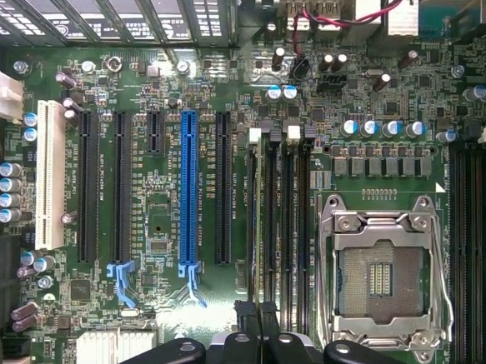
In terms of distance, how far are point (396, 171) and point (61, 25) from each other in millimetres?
209

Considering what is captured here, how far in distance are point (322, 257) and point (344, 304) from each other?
0.031m

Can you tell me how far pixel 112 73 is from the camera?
0.666ft

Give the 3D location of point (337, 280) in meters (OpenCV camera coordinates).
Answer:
(0.057, 0.059, 0.196)

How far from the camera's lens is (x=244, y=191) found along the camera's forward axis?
201mm

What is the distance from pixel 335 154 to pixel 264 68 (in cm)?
6.9

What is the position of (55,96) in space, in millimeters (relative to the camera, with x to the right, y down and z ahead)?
(-116, -53, 201)

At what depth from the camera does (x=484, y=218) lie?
0.201 metres

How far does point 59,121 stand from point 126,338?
0.134 meters

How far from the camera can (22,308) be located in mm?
188

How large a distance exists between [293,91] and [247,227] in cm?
8.5

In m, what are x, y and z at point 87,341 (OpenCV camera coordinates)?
(-0.090, 0.093, 0.186)

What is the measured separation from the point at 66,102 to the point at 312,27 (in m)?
0.150

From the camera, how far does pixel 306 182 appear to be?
0.200m

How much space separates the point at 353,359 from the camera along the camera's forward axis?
89mm

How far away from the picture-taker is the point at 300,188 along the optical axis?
20.0 centimetres

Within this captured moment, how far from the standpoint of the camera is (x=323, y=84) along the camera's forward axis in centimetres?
20.0

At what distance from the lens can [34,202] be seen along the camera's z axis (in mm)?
198
